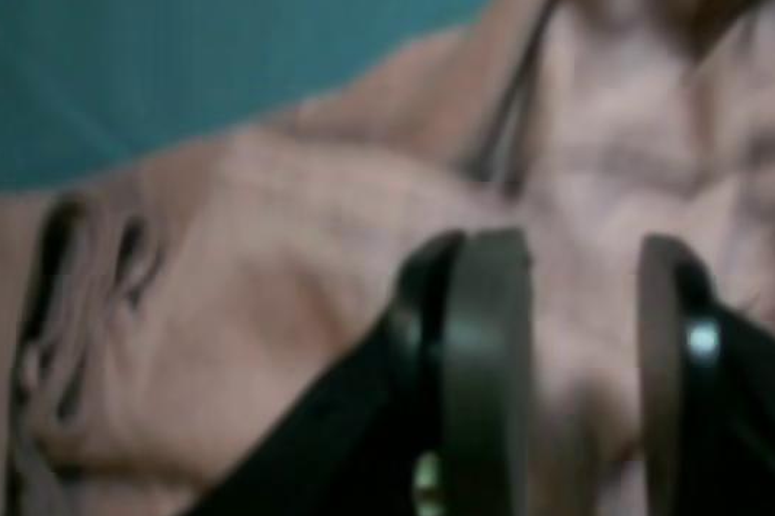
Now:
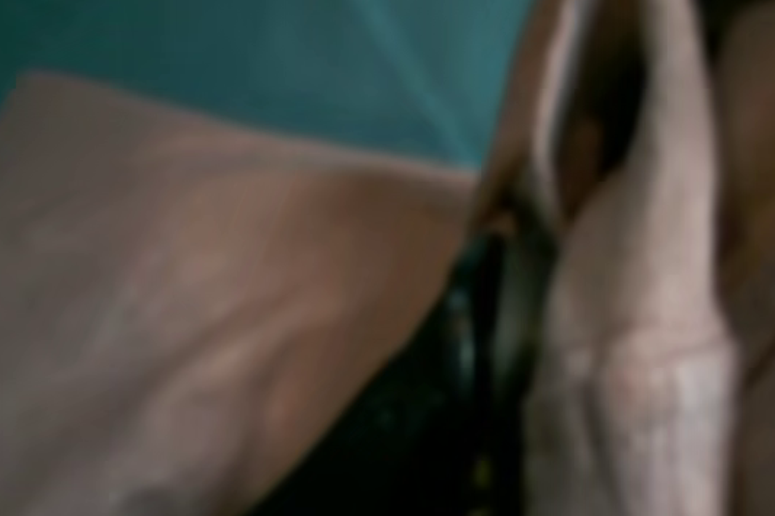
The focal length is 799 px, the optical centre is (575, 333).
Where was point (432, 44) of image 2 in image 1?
[125, 107]
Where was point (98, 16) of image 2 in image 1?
out of view
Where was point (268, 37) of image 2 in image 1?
[9, 151]
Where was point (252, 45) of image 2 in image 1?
out of view
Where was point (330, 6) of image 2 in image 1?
[48, 109]
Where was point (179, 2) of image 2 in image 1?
out of view
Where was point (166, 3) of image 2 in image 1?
out of view
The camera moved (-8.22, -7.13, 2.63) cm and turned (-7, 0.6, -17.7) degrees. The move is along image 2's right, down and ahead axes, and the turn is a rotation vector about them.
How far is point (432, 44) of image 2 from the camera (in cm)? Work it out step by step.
Match in image 1: (125, 107)
Lens distortion: small
Corrected for the turn = (125, 107) rotated by (7, -0.6, 17.7) degrees = (200, -141)
Shift in x = 200 - 432 = -232 px
Pixels from centre = 200 - 575 = -375 px
Depth = (focal length * move right - pixels from centre * move ahead) / shift = (799 * (-8.22) - (-375) * 2.63) / (-232) = (-6567.78 - (-986.25)) / (-232) = -5581.53 / (-232) = 24.1 cm
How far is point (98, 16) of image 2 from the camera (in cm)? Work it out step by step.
Match in image 1: out of view, so can't triangulate
Depth by eye ≈ 28.8 cm
